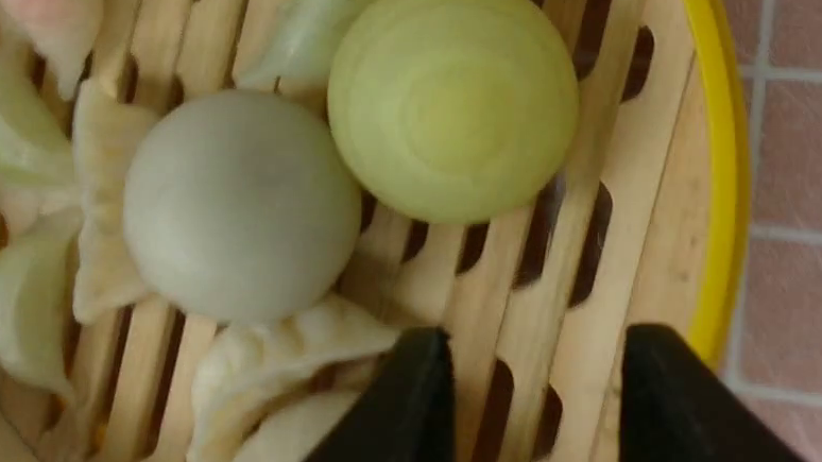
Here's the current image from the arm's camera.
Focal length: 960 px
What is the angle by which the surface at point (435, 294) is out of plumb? 87°
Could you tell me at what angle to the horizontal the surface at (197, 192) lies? 20°
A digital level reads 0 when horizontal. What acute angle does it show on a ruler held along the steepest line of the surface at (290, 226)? 43°
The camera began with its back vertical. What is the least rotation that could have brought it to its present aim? 72°
